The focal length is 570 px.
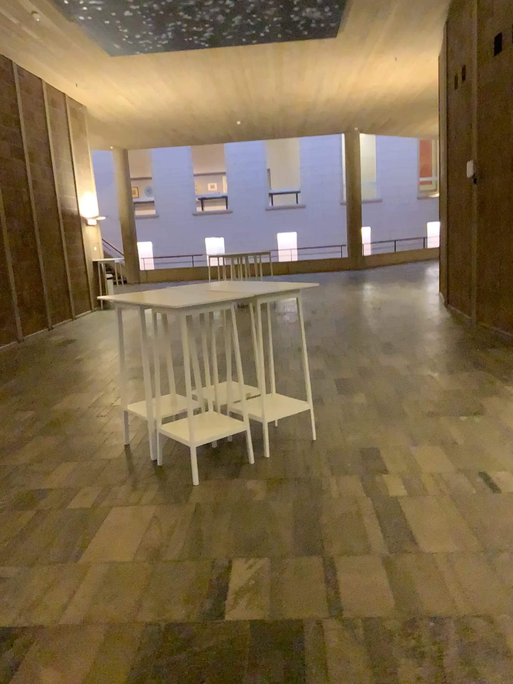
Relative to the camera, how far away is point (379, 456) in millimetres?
3814

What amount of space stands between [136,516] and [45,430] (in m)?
1.93

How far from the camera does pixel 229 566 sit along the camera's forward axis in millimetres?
2680

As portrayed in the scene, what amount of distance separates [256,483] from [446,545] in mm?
1227

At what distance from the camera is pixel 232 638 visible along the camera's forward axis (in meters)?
2.22

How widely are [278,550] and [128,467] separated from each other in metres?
1.53

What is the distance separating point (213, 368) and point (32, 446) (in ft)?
5.23

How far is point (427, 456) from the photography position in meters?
3.74

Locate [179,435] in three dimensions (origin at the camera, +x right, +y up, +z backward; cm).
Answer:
(-47, -63, -352)

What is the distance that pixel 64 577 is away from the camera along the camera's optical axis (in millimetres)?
2688

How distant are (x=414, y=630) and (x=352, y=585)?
361mm

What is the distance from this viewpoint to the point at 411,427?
4262 millimetres

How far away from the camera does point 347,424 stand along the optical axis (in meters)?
4.45

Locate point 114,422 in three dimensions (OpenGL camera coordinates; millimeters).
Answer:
(-1215, -758, -4906)

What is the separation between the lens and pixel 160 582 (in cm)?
259

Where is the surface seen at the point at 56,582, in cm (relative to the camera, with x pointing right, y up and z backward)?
(-93, -116, -265)

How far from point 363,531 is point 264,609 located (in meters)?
0.75

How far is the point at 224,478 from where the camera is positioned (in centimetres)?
367
